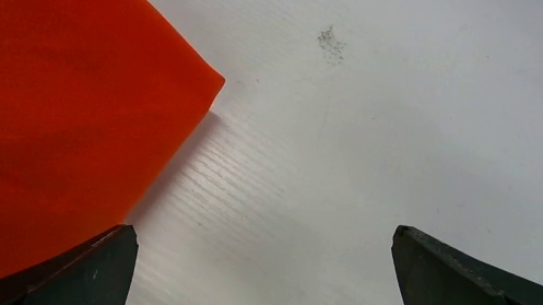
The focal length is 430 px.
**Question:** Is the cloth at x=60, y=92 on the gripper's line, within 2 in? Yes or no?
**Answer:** No

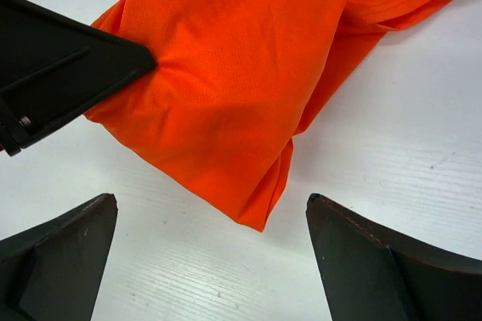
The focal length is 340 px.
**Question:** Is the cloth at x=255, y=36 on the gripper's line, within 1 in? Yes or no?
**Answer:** No

